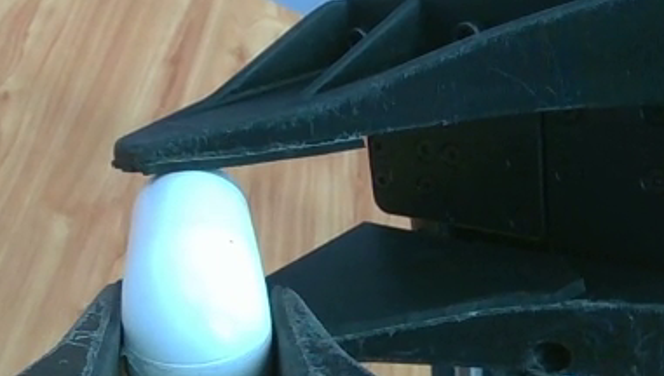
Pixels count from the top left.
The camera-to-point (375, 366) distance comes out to 558 millimeters.
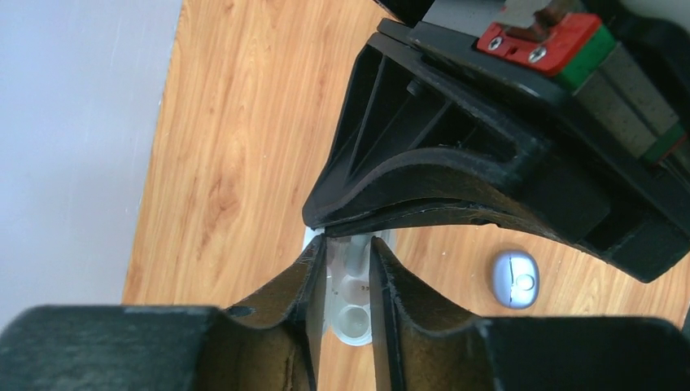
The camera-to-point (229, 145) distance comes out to 504 millimeters.
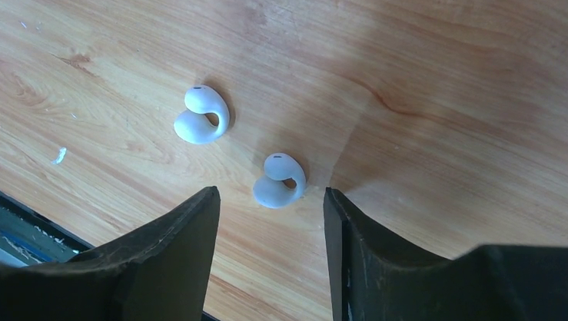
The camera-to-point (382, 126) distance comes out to 125 millimeters.
